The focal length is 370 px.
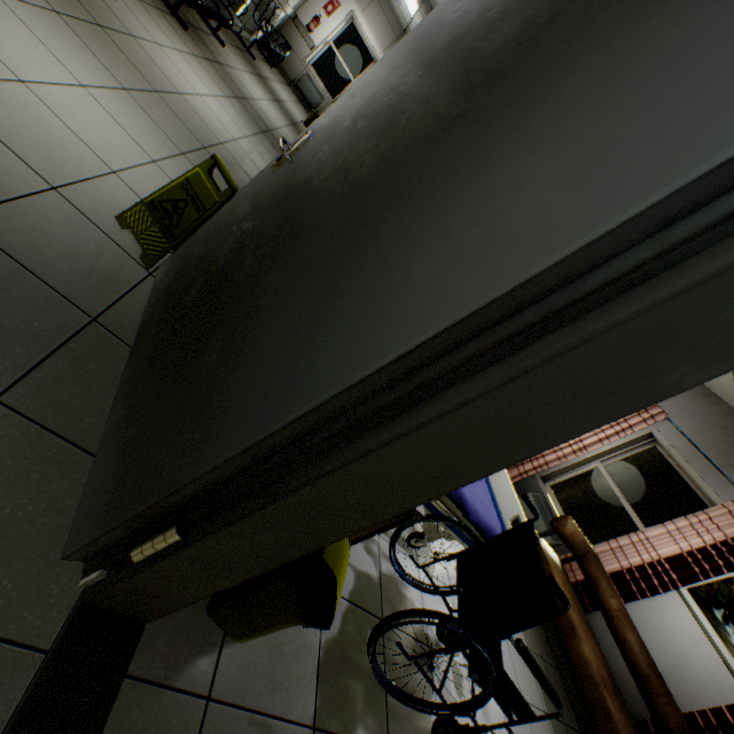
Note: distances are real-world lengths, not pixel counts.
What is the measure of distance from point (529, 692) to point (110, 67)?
234 inches

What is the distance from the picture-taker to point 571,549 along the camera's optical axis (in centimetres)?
427

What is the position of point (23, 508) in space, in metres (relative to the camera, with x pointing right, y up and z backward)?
(-0.95, -0.39, -1.01)

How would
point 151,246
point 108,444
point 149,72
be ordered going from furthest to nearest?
point 149,72 → point 151,246 → point 108,444

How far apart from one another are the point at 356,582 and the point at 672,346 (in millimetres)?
1960

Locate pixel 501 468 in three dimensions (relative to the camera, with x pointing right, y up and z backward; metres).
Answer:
(0.26, -0.20, -0.71)

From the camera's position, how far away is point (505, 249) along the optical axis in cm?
62

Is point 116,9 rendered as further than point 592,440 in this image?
No

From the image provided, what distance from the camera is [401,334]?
2.17ft

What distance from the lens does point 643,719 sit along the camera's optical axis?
3.44 m

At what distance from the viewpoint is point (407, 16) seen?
8.65m

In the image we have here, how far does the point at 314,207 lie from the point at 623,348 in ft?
3.07

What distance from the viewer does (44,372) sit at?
1232 mm

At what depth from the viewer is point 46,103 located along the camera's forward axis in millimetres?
1895

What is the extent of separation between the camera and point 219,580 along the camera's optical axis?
948 mm

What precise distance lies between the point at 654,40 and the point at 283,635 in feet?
6.68

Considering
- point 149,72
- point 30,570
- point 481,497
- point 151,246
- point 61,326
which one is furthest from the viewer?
point 149,72

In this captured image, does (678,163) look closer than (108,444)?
Yes

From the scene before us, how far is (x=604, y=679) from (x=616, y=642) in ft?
1.85

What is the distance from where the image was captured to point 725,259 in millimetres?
498

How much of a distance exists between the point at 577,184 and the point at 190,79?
4851 mm

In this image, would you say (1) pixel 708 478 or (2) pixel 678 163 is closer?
(2) pixel 678 163

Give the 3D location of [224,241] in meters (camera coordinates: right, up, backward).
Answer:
(-0.59, 0.52, -1.51)
